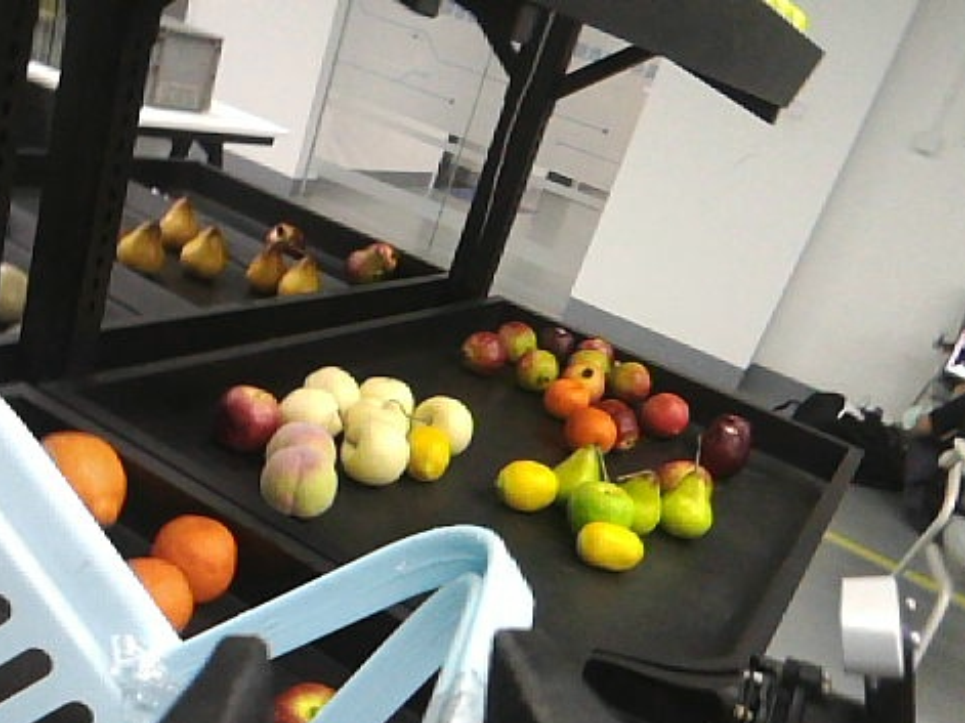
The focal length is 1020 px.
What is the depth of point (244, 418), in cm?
119.9
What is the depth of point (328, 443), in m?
1.16
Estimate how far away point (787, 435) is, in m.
1.78
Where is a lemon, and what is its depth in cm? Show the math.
Position in the image: (525, 482)
Edges: (496, 485), (558, 485)
Size in pixels = 558 - 496 = 62 px
Physical size: about 7.7 cm
Distance = focal length * physical size / size in pixels = 1020 * 7.7 / 62 = 126.7 cm
